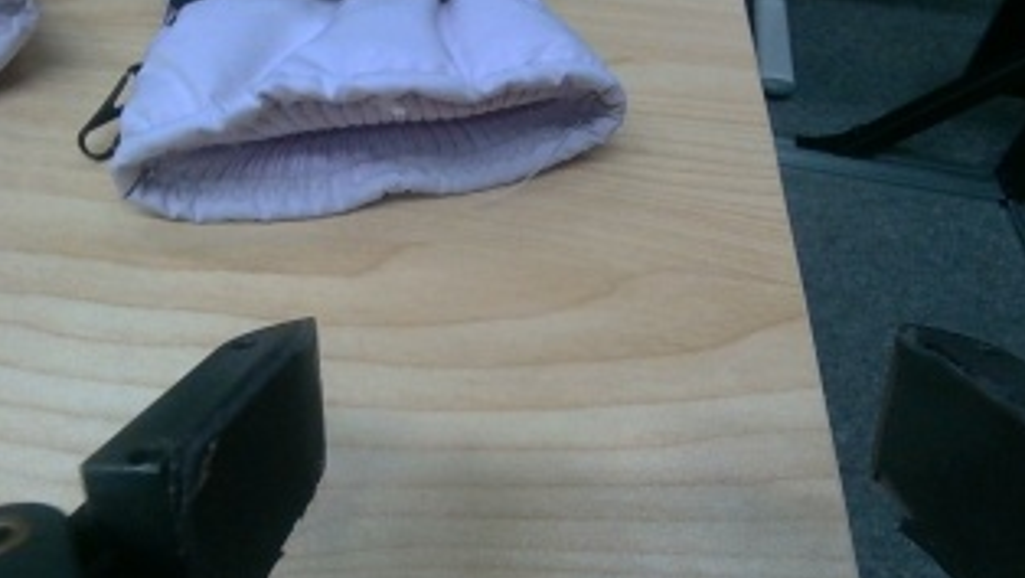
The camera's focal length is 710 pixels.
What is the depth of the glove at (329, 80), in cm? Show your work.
Real size ~ 11.0 cm
Edge pixels: (135, 80), (615, 80)
Apparent size = 615 - 135 = 480 px
Distance = focal length * real size / apparent size = 710 * 11.0 / 480 = 16.3 cm
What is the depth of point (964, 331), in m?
1.017
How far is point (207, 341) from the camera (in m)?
0.145
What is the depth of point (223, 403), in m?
0.071
